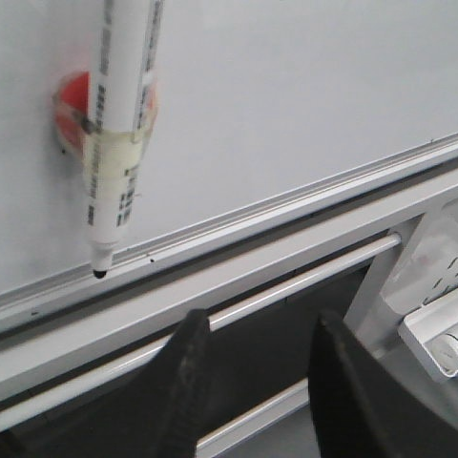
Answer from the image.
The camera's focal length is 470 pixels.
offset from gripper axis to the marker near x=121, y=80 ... Left by 3.4 cm; up by 6.1 cm
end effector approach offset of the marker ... 2.1 cm
